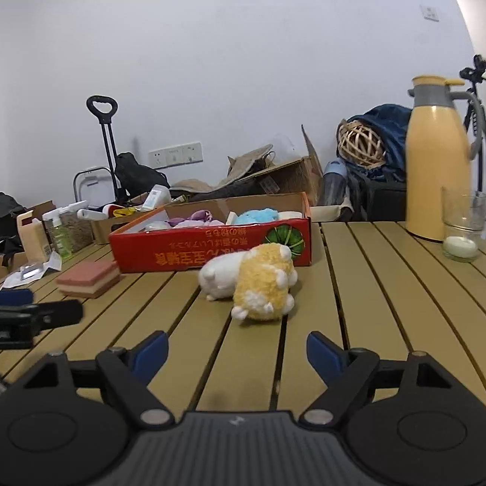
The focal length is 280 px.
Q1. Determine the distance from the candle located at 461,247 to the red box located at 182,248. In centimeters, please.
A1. That's roughly 42.9 cm.

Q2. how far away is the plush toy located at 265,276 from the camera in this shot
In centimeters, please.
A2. I'd say 26.6 cm.

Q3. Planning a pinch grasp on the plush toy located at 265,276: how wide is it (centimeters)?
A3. Close to 5.3 cm.

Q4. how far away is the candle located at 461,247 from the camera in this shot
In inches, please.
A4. The camera is 12.6 in from the candle located at 461,247.

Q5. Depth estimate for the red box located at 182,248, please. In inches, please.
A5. That's 16.1 in.

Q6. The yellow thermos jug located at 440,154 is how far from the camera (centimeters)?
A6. Approximately 34.4 cm.

